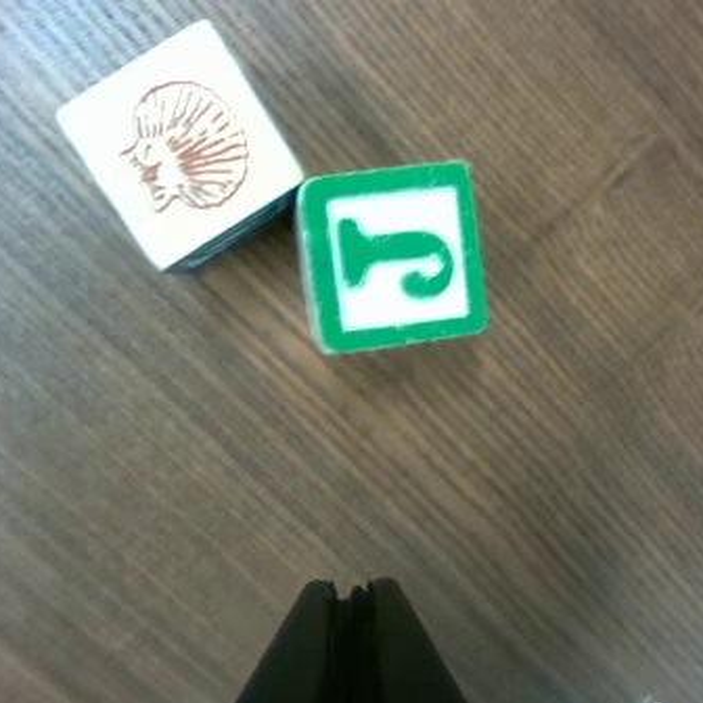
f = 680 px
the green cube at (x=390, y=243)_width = 0.030 meters
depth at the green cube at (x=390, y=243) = 0.116 meters
